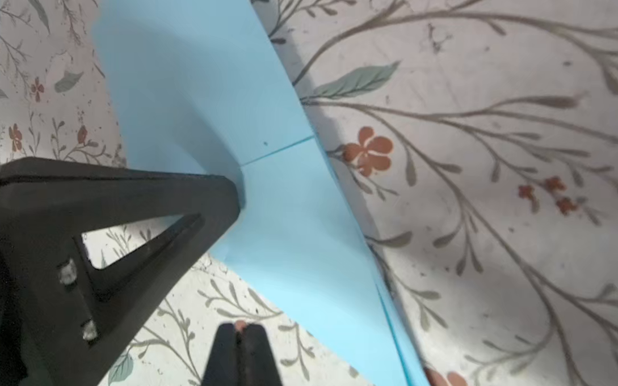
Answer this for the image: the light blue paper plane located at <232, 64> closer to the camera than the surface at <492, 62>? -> nope
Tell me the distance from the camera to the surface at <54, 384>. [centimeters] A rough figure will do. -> 11 cm
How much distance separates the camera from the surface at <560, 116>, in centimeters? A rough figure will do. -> 11 cm
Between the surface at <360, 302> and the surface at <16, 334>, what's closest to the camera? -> the surface at <16, 334>
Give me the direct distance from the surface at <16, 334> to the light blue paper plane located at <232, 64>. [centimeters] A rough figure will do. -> 11 cm
